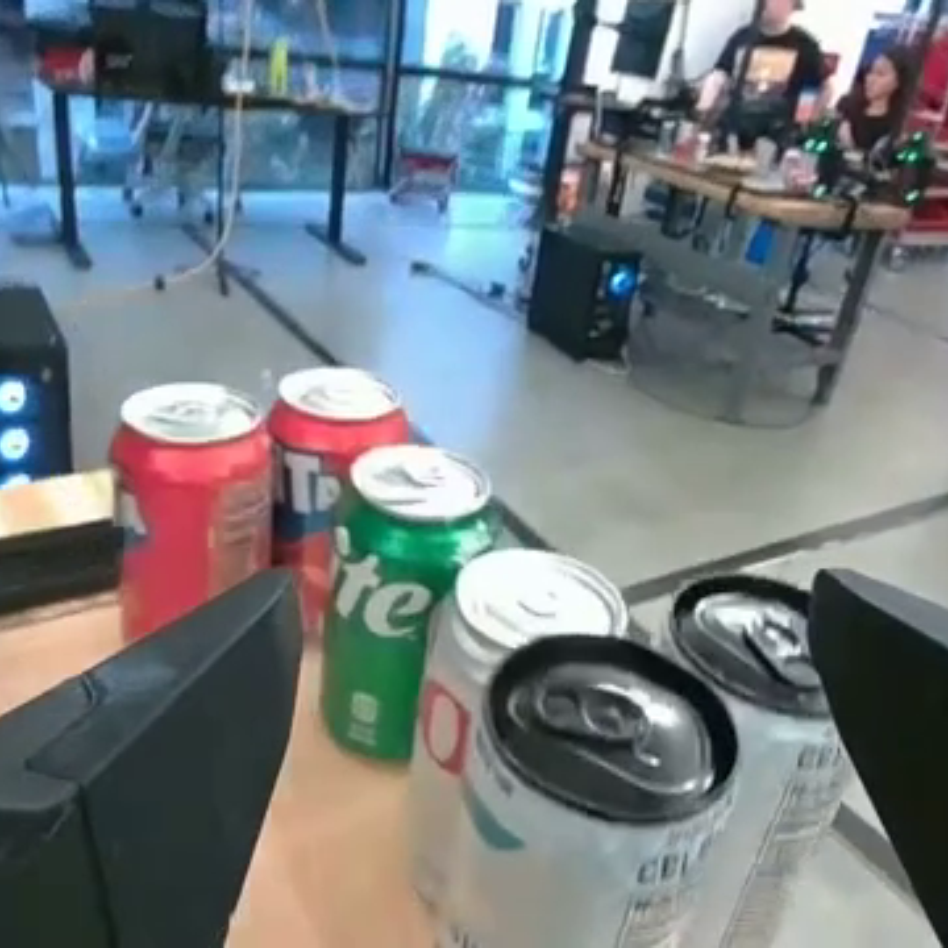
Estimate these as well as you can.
Would it be a mistake to describe the green can at (x=412, y=530) as being to the right of the black lid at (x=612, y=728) in this photo? Return JSON.
=> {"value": "yes"}
If I drag the black lid straight toward the tall can at (x=190, y=443), which way does it move in the image, left or right? Return JSON.
=> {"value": "left"}
After the green can at (x=412, y=530) and the tall can at (x=190, y=443) trade places, the tall can at (x=190, y=443) ends up on which side of where it started in the image, right or left? Return JSON.
=> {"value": "right"}
If this scene were split into depth-ordered layers for compositing, would the layer for the tall can at (x=190, y=443) sit below the layer for the black lid? Return JSON.
=> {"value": "yes"}
